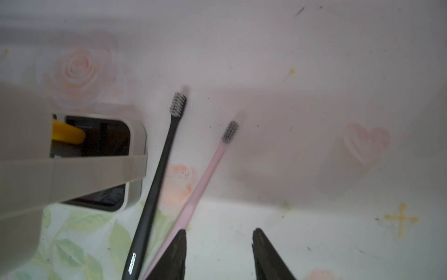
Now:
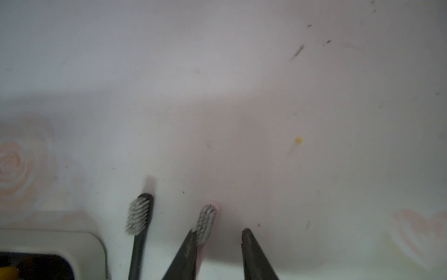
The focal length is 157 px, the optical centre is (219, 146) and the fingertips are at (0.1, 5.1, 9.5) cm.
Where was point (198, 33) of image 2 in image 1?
out of view
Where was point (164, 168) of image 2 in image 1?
[196, 81]
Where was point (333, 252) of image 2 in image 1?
[305, 148]
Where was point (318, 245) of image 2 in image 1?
[295, 143]
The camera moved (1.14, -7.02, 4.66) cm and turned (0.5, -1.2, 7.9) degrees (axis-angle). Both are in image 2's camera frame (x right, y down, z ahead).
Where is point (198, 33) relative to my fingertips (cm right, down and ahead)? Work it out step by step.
In image 1: out of view, so can't triangulate
Depth by eye ≈ 10.9 cm
Right of the camera ≈ -1.4 cm
Down from the camera ≈ -7.3 cm
From the fingertips = (right, down, depth) − fingertips = (-1.4, -7.3, 10.9) − (0.1, 5.1, 9.5) = (-1.5, -12.4, 1.4) cm
Is that point where the fingertips would close? no
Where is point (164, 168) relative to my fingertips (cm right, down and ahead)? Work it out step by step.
In image 1: (196, 81)
Lens distortion: small, but non-square pixels can throw off triangulation
Depth by eye ≈ 11.0 cm
Right of the camera ≈ -3.8 cm
Down from the camera ≈ 1.4 cm
From the fingertips = (right, down, depth) − fingertips = (-3.8, 1.4, 11.0) − (0.1, 5.1, 9.5) = (-3.9, -3.7, 1.5) cm
Is that point where the fingertips would close? no
